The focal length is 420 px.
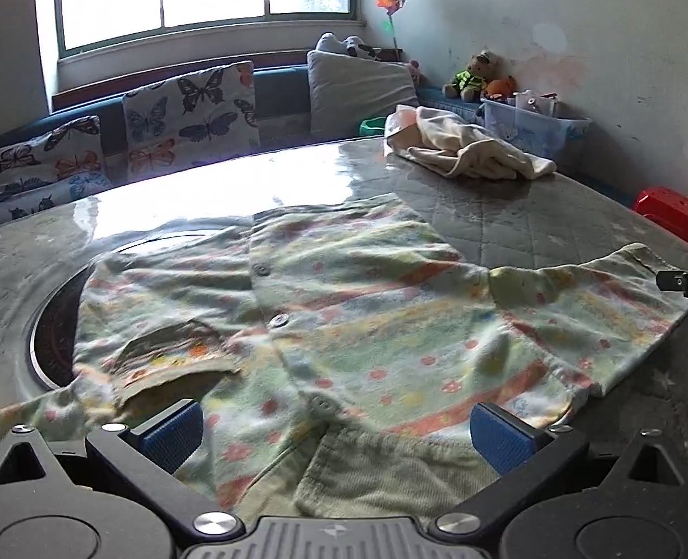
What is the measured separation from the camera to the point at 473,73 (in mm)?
1844

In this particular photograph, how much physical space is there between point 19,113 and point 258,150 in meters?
1.195

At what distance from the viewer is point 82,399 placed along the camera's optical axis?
20.3cm

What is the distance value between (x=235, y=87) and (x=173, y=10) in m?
1.113

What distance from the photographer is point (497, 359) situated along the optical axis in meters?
0.242

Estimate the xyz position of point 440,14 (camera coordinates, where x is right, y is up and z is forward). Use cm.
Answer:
(54.1, 150.2, 197.7)

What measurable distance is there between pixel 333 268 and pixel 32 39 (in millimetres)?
1997

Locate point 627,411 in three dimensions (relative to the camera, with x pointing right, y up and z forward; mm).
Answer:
(178, -79, 207)

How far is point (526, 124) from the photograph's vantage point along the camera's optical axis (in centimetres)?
147.2

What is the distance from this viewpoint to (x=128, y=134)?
61.26 inches

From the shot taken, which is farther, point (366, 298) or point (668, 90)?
point (668, 90)

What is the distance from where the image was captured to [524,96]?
1423 millimetres

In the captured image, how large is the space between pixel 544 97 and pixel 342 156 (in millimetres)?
1256

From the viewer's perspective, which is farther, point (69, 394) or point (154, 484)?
point (69, 394)

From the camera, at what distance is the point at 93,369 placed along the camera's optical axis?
0.239m

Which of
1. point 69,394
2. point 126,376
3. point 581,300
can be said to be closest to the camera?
point 69,394

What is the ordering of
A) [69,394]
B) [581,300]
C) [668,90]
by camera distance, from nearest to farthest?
[69,394] → [581,300] → [668,90]

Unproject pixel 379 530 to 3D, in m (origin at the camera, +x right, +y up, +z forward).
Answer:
(0.006, -0.040, 0.058)

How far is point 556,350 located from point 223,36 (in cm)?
264.2

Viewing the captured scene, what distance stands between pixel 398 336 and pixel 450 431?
0.084m

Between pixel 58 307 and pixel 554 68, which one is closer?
pixel 58 307

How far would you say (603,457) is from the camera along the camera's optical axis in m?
0.080

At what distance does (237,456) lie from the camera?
0.176 m
